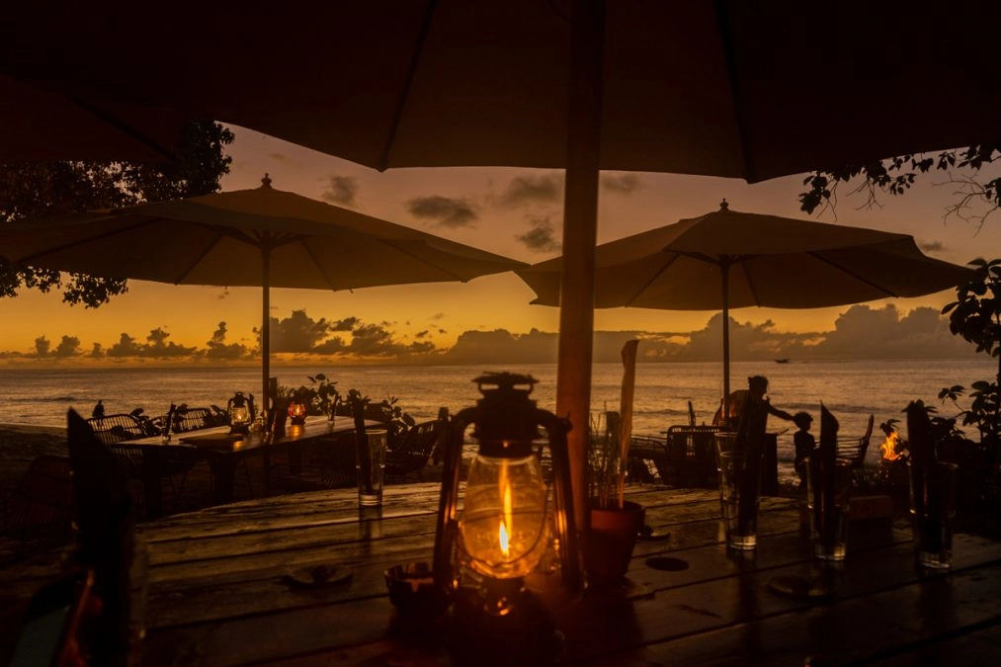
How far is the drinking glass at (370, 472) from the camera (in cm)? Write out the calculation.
Endpoints: (373, 428), (369, 507)
Physical size ≈ 27.8 cm
Apparent size = √((373 - 369)² + (507 - 428)²) = 79 px
Focal length ≈ 620 px
Depth = focal length × physical size / apparent size = 620 × 27.8 / 79 = 218.2 cm
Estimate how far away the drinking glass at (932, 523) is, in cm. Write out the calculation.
Endpoints: (932, 461), (932, 571)
Physical size ≈ 27.0 cm
Apparent size = 571 - 461 = 110 px
Depth = focal length × physical size / apparent size = 620 × 27.0 / 110 = 152.2 cm
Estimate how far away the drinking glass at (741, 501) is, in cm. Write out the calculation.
Endpoints: (733, 452), (735, 551)
Physical size ≈ 26.6 cm
Apparent size = √((735 - 733)² + (551 - 452)²) = 99 px
Depth = focal length × physical size / apparent size = 620 × 26.6 / 99 = 166.6 cm
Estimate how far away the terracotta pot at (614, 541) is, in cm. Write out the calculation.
Endpoints: (624, 502), (616, 582)
Physical size ≈ 17.4 cm
Apparent size = √((624 - 616)² + (582 - 502)²) = 80 px
Depth = focal length × physical size / apparent size = 620 × 17.4 / 80 = 134.8 cm
